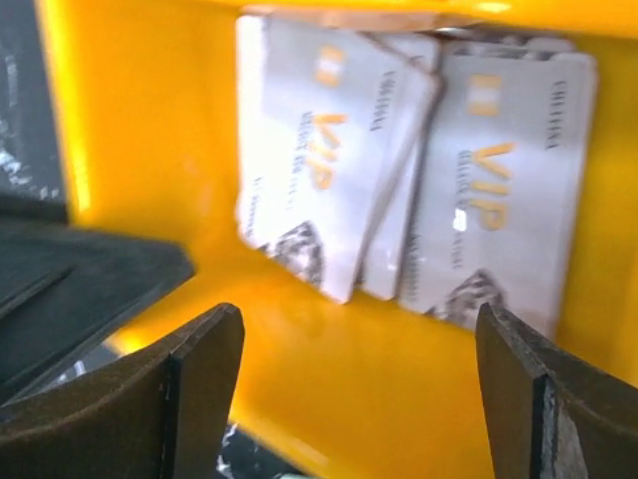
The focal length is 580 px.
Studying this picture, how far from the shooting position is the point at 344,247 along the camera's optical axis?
0.647 feet

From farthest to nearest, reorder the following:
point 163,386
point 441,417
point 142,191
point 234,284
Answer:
point 234,284, point 142,191, point 441,417, point 163,386

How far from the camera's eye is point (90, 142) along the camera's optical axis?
17.5 centimetres

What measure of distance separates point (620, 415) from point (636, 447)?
0.056 ft

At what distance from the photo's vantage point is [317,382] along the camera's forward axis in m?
0.181

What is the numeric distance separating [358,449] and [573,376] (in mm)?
88

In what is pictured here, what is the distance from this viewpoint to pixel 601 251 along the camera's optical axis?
0.156 meters

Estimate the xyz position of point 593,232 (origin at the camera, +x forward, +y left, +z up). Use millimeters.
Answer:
(156, -78, 2)

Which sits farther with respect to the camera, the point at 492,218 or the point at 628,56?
the point at 492,218

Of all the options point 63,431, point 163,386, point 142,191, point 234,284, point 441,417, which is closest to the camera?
point 63,431

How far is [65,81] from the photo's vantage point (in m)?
0.167

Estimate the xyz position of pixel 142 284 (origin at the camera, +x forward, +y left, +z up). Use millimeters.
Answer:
(186, 54, -14)

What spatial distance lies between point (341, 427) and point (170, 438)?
7.8 cm

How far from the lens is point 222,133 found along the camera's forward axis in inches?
8.10

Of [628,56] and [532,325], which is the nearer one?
[628,56]

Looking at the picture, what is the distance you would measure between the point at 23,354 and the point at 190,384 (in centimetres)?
9.1

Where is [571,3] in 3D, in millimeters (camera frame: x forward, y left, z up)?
(96, -44, 41)

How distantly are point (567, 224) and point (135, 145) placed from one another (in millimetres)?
132

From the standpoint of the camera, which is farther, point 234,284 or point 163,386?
point 234,284

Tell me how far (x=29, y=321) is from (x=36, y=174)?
20.0 centimetres

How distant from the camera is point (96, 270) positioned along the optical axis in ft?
0.591

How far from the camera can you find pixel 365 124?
0.176 metres

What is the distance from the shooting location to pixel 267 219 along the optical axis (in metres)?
0.213
